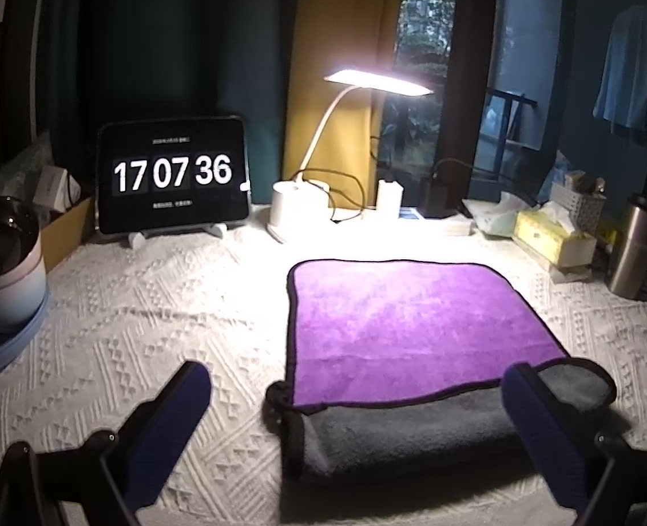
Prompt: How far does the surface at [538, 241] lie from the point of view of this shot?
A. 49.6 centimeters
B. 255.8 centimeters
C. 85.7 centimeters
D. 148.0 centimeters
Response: A. 49.6 centimeters

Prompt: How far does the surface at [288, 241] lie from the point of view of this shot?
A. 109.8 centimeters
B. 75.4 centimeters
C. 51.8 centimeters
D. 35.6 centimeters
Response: C. 51.8 centimeters

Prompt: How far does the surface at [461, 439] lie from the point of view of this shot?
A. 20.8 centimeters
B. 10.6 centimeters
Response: A. 20.8 centimeters

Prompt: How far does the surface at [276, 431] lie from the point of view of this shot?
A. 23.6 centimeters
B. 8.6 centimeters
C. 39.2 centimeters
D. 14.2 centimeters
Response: A. 23.6 centimeters

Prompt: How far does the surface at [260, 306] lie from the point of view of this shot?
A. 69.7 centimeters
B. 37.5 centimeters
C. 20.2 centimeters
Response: B. 37.5 centimeters

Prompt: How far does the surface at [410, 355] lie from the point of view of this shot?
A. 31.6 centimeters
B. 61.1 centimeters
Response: A. 31.6 centimeters

